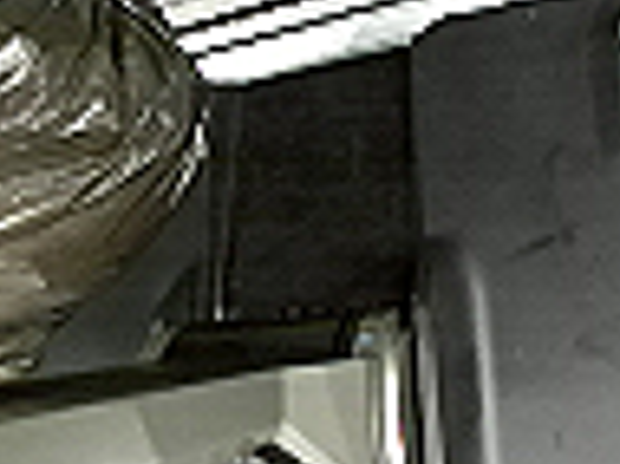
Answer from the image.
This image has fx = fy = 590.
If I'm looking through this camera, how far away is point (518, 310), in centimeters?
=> 36 cm
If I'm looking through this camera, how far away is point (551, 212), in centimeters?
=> 37 cm
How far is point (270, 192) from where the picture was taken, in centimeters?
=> 46 cm
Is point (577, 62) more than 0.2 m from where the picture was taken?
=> Yes
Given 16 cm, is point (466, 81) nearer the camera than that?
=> No
